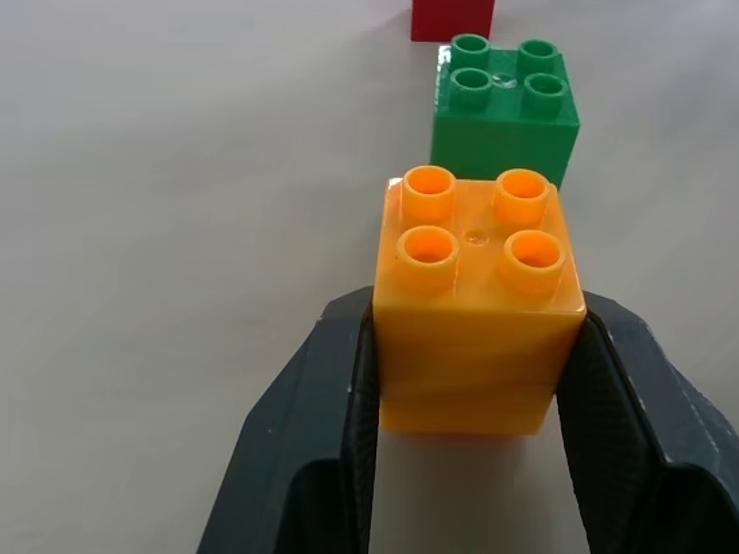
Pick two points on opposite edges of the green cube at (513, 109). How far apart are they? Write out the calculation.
Actual span ≈ 3.2 cm
Edge pixels: (434, 103), (578, 115)
Span in pixels = √((578 − 434)² + (115 − 103)²) = 144 px
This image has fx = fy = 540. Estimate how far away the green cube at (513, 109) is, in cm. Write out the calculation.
Distance = focal length × actual span ÷ span in pixels = 540 × 3.2 ÷ 144 = 12.0 cm
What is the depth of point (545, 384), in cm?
9.1
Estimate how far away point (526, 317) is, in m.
0.079
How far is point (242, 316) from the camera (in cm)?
12.4
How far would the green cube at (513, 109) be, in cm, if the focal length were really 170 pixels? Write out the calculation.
Distance = focal length × actual span ÷ span in pixels = 170 × 3.2 ÷ 144 = 3.8 cm
